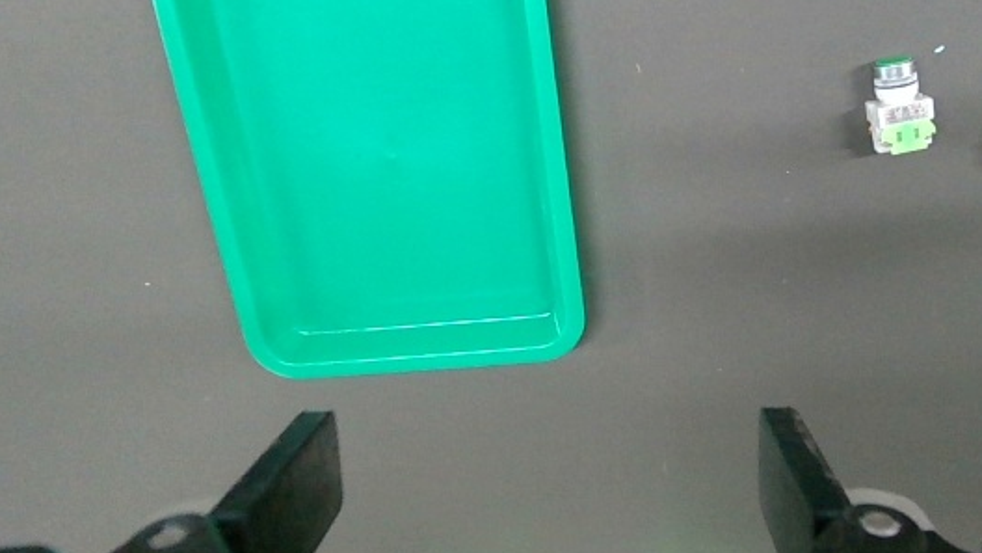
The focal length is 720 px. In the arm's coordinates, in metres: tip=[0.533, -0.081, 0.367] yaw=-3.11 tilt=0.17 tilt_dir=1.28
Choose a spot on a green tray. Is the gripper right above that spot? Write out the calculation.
Green tray: pixel (371, 131)
Spot straight below the gripper: (610, 142)
Error right in the picture ≈ -0.176 m
Error up in the picture ≈ 0.010 m
Picture right, in the arm's axes = (cos(yaw), sin(yaw)) = (cos(-3.11), sin(-3.11)) = (-1.000, -0.032)
Picture up, in the arm's axes = (-sin(yaw), cos(yaw)) = (0.032, -1.000)
Move = error right × picture right + error up × picture up = -0.176 × (-1.000, -0.032) + 0.010 × (0.032, -1.000) = (0.176, -0.004) m
Target = tip + move = (0.533, -0.081) + (0.176, -0.004) = (0.709, -0.085) m
Length of the move = √(0.176² + (-0.004)²) = 0.176 m
Lined up (within 0.02 m)? 0.176 ≥ 0.02, so no
